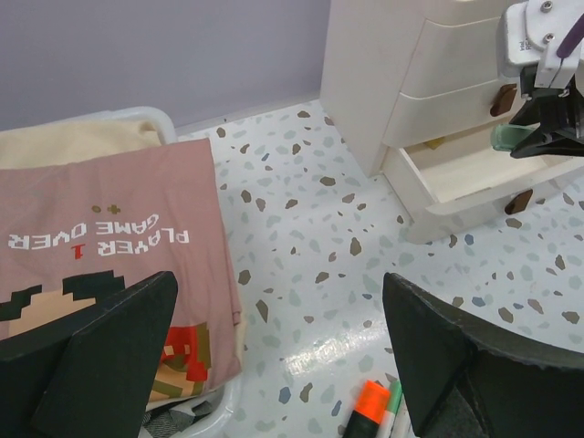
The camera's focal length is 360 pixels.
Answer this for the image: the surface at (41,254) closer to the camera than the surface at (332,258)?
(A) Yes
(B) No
A
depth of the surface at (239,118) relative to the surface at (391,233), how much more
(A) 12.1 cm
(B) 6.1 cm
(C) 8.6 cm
C
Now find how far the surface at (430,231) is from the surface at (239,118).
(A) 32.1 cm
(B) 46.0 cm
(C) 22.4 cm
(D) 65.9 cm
A
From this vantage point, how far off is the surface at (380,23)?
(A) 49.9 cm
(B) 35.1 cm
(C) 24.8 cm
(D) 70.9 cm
B
